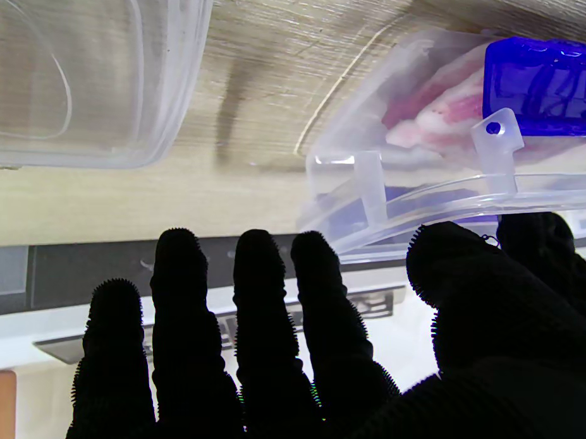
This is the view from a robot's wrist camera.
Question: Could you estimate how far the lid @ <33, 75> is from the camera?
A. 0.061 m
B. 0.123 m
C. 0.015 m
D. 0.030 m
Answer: B.

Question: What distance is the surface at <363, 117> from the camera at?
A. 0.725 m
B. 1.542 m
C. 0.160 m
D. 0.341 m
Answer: C.

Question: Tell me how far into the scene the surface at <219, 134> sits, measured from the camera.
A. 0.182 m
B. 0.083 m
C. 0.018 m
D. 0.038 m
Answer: A.

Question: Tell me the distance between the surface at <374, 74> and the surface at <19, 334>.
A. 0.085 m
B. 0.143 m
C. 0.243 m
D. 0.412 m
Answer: D.

